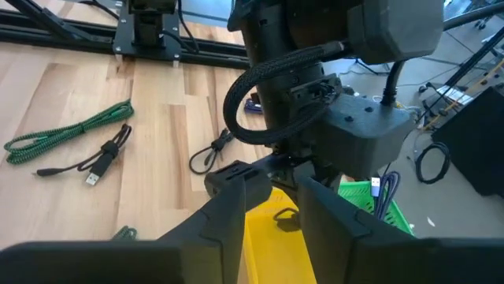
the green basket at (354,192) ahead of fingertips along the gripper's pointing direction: 249 millimeters
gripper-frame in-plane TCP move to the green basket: 152 millimeters right; 154 millimeters down
